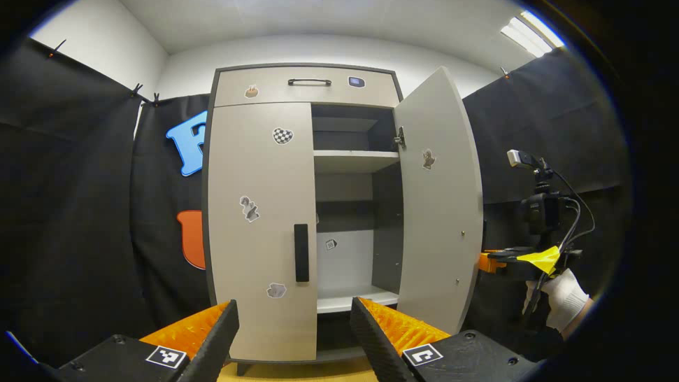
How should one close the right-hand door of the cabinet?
Swing it gently shut on its hinges.
What's the camera depth reading for the drawer at (273, 87)?
19.7 inches
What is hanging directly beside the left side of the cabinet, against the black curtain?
A blue letter-like shape and an orange shape.
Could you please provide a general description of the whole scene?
A tall, light-coloured cabinet with a dark frame stands in front of black curtains, with its right door open to reveal shelves inside. Several stickers decorate its front, and two orange-padded gripper fingers appear in the foreground. On the right, a gloved hand is visible near another device with orange and yellow parts.
